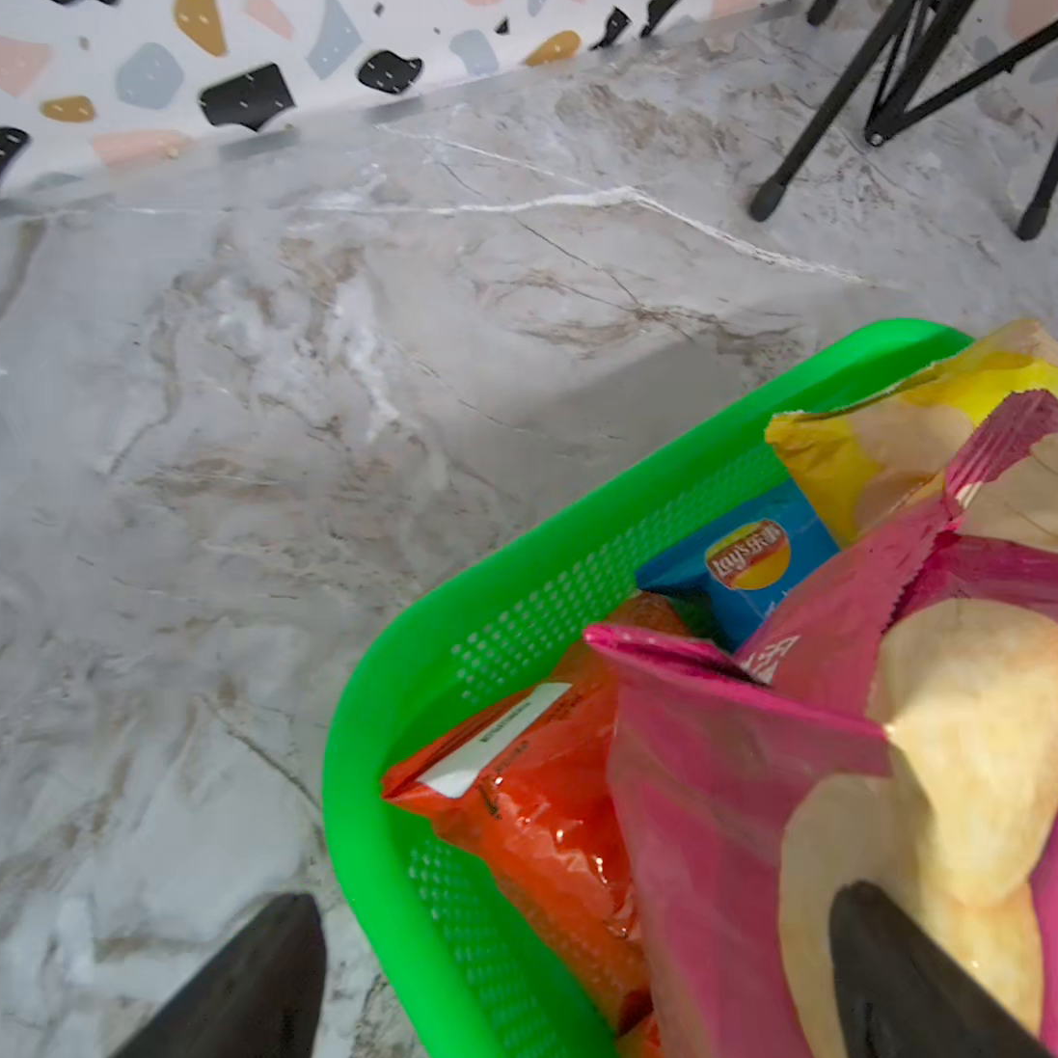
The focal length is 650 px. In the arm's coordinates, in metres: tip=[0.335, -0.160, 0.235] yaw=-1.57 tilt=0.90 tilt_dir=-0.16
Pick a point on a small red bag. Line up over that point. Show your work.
Small red bag: at (534, 809)
Where the gripper would land: (493, 884)
Error right in the picture ≈ 0.010 m
Error up in the picture ≈ 0.022 m
Picture right, in the arm's axes = (cos(yaw), sin(yaw)) = (cos(-1.57), sin(-1.57)) = (0.001, -1.000)
Picture up, in the arm's axes = (-sin(yaw), cos(yaw)) = (1.000, 0.001)
Move = error right · picture right + error up · picture up = 0.010 · (0.001, -1.000) + 0.022 · (1.000, 0.001) = (0.022, -0.010) m
Target = tip + move = (0.335, -0.160) + (0.022, -0.010) = (0.357, -0.170) m
Distance to move = √(0.022² + (-0.010)²) = 0.024 m
Lined up before the move (within 0.02 m)? 0.024 ≥ 0.02, so no
